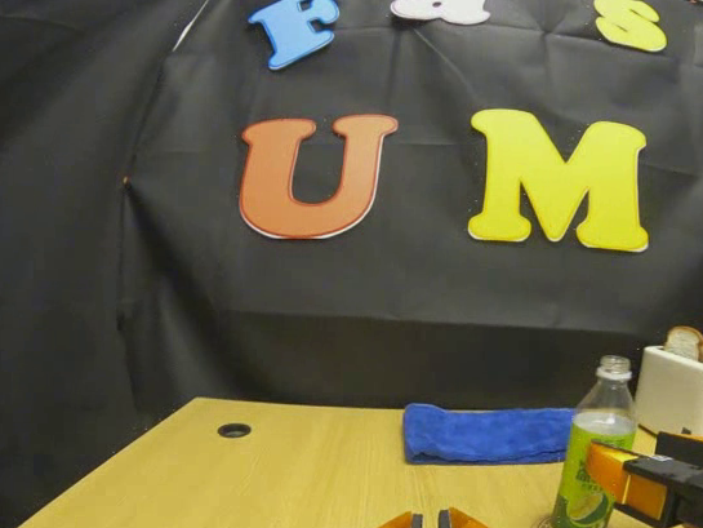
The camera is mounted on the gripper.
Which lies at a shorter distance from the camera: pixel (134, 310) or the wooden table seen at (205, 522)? the wooden table seen at (205, 522)
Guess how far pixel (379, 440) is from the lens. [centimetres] 53.5 centimetres
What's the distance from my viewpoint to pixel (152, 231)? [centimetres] 80.3 centimetres
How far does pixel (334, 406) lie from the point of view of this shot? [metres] 0.701 metres
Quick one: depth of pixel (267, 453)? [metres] 0.487 metres
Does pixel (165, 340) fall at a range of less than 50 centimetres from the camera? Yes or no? no
